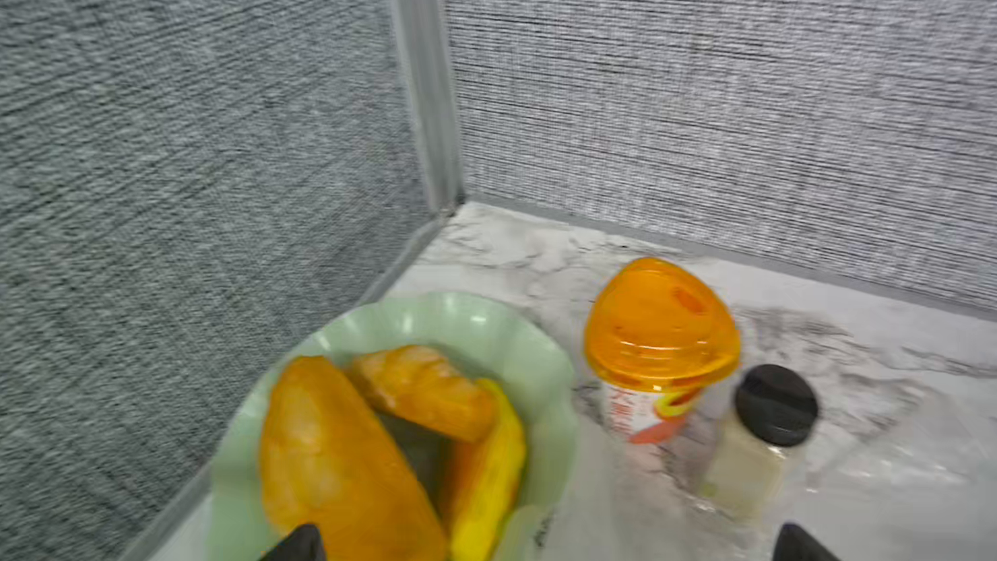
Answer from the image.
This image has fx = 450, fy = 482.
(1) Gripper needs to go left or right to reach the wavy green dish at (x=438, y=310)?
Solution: left
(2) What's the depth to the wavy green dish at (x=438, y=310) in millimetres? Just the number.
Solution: 361
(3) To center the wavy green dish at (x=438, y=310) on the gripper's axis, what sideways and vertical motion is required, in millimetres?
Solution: 78 to the left; 91 down
